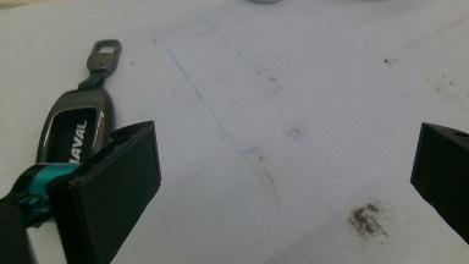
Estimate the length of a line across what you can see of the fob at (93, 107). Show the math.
Actual size ≈ 3.9 cm
Edges: (61, 96), (114, 115)
Apparent size = √((114 - 61)² + (115 - 96)²) = 56 px
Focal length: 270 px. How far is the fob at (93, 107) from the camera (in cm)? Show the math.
Distance from the camera = focal length · actual size / apparent size = 270 · 3.9 / 56 = 18.8 cm
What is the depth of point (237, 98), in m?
0.211
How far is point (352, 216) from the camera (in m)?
0.161
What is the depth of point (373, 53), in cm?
25.7
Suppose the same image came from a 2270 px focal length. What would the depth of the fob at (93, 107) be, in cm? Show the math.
Distance from the camera = focal length · actual size / apparent size = 2270 · 3.9 / 56 = 158.1 cm
